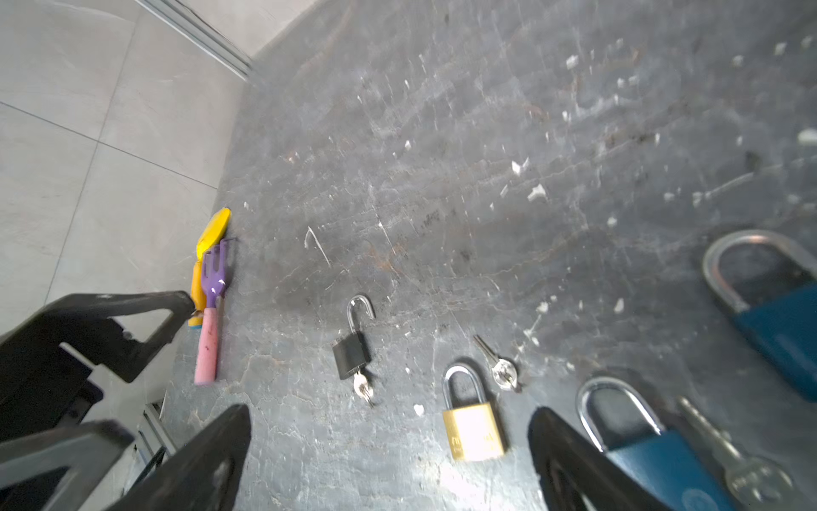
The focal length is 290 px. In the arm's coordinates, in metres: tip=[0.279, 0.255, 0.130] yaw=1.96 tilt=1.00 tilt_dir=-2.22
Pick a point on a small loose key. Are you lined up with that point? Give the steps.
Small loose key: pixel (499, 369)
Going straight down, the gripper lands at: (501, 393)
Offset right in the picture ≈ 0.000 m
Offset up in the picture ≈ 0.013 m
Picture right, in the arm's axes = (cos(yaw), sin(yaw)) = (cos(1.96), sin(1.96)) = (-0.379, 0.925)
Picture up, in the arm's axes = (-sin(yaw), cos(yaw)) = (-0.925, -0.379)
Move = offset right × picture right + offset up × picture up = 0.000 × (-0.379, 0.925) + 0.013 × (-0.925, -0.379) = (-0.012, -0.005) m
Target = tip + move = (0.279, 0.255) + (-0.012, -0.005) = (0.267, 0.250) m
Distance to move = √((-0.012)² + (-0.005)²) = 0.013 m
Lined up (within 0.02 m)? 0.013 < 0.02, so yes
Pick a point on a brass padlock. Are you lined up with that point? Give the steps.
Brass padlock: pixel (472, 427)
Going straight down, the gripper lands at: (501, 393)
Offset right in the picture ≈ -0.018 m
Offset up in the picture ≈ -0.018 m
Picture right, in the arm's axes = (cos(yaw), sin(yaw)) = (cos(1.96), sin(1.96)) = (-0.379, 0.925)
Picture up, in the arm's axes = (-sin(yaw), cos(yaw)) = (-0.925, -0.379)
Move = offset right × picture right + offset up × picture up = -0.018 × (-0.379, 0.925) + (-0.018) × (-0.925, -0.379) = (0.023, -0.010) m
Target = tip + move = (0.279, 0.255) + (0.023, -0.010) = (0.302, 0.245) m
Distance to move = √(0.023² + (-0.010)²) = 0.025 m
Lined up (within 0.02 m)? 0.025 ≥ 0.02, so no
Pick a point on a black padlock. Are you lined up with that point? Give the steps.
Black padlock: pixel (351, 354)
Going straight down, the gripper lands at: (501, 393)
Offset right in the picture ≈ -0.123 m
Offset up in the picture ≈ 0.026 m
Picture right, in the arm's axes = (cos(yaw), sin(yaw)) = (cos(1.96), sin(1.96)) = (-0.379, 0.925)
Picture up, in the arm's axes = (-sin(yaw), cos(yaw)) = (-0.925, -0.379)
Move = offset right × picture right + offset up × picture up = -0.123 × (-0.379, 0.925) + 0.026 × (-0.925, -0.379) = (0.023, -0.124) m
Target = tip + move = (0.279, 0.255) + (0.023, -0.124) = (0.302, 0.131) m
Distance to move = √(0.023² + (-0.124)²) = 0.126 m
Lined up (within 0.02 m)? 0.126 ≥ 0.02, so no
